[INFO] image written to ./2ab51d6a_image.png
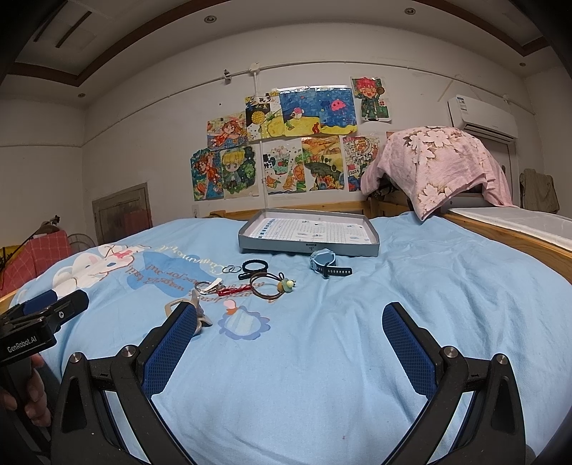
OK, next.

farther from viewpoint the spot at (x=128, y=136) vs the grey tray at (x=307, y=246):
spot at (x=128, y=136)
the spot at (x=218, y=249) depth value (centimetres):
56.0
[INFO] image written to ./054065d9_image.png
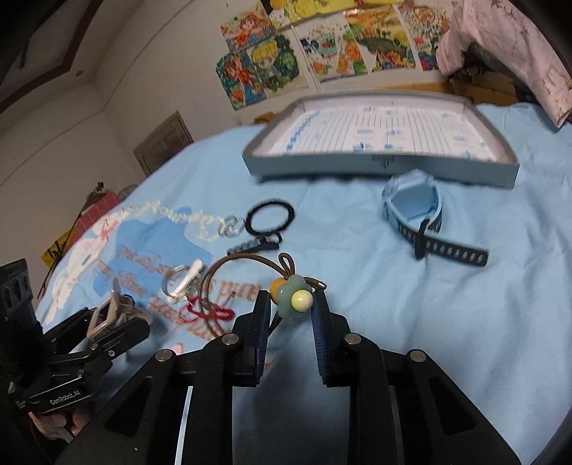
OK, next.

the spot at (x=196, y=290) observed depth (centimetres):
19.4
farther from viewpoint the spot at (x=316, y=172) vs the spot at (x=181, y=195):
spot at (x=181, y=195)
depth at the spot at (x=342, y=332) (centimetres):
8.2
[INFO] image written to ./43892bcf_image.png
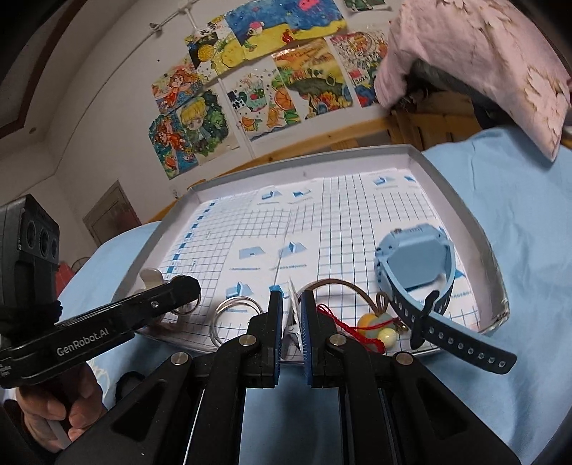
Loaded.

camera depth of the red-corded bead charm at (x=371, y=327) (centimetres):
11.1
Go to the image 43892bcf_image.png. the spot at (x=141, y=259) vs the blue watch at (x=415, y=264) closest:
blue watch at (x=415, y=264)
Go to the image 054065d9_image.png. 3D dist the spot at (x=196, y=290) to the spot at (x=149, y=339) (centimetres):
6.7
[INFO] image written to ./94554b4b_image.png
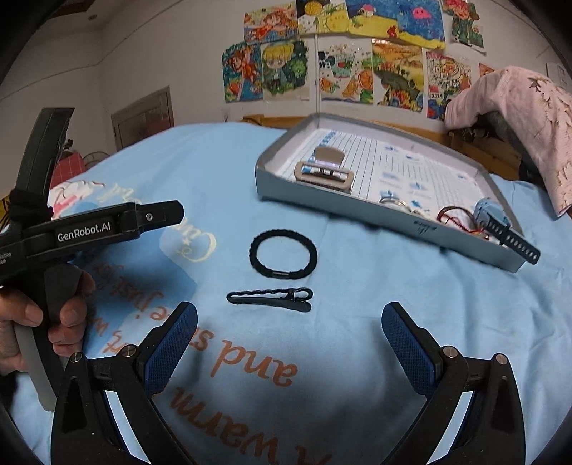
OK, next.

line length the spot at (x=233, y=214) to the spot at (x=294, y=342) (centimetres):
16.0
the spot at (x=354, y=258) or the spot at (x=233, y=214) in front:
spot at (x=354, y=258)
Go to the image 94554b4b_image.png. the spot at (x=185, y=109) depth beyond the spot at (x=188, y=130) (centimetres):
79.9
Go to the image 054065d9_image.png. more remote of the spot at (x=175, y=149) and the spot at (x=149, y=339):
spot at (x=175, y=149)
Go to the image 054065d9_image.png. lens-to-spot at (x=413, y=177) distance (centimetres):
16.2
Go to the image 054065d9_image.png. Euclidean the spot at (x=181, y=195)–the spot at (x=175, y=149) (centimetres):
161.7
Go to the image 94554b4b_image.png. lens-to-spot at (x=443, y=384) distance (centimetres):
4.5
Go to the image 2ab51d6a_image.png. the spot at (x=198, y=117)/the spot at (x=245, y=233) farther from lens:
spot at (x=198, y=117)
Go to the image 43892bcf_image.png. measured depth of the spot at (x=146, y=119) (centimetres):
95.1
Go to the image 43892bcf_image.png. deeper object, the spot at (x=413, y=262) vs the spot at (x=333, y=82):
spot at (x=333, y=82)
